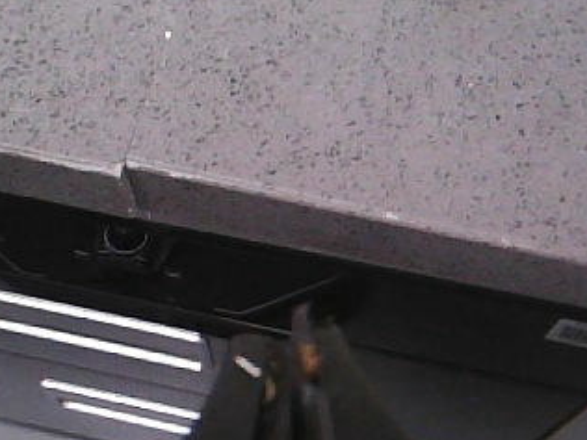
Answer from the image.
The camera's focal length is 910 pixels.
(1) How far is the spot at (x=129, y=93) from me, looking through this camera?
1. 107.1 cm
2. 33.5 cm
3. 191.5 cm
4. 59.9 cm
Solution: 2
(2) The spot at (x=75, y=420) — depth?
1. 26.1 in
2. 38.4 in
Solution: 2
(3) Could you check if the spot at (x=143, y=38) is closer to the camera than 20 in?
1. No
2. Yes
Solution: 2
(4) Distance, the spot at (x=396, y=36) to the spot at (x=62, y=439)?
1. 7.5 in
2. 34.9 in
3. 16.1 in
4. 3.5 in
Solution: 2
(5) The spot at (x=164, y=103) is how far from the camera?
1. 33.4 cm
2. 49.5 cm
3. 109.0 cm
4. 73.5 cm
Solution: 1
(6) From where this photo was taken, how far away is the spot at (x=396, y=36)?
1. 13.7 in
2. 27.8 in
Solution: 1
